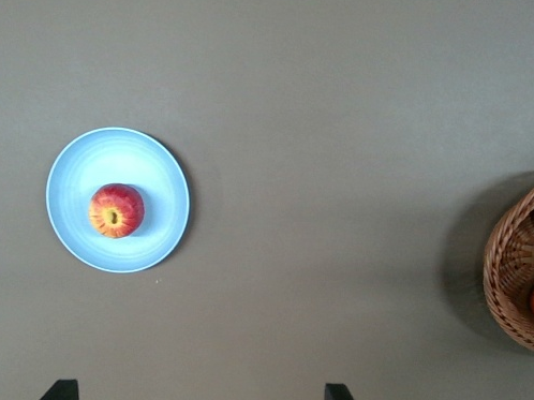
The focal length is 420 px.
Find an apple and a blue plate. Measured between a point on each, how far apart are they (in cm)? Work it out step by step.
Apple: at (116, 205), depth ≈ 52.5 cm
Blue plate: at (109, 154), depth ≈ 57.1 cm
Difference in the image plane ≈ 7.8 cm
Depth difference = 57.1 - 52.5 = 4.6 cm
Straight-line distance = sqrt(difference in the image plane^2 + depth difference^2) = sqrt(7.8^2 + 4.6^2) = 9.1 cm
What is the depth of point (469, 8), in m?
0.512
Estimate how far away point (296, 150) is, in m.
0.560
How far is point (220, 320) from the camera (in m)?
0.618
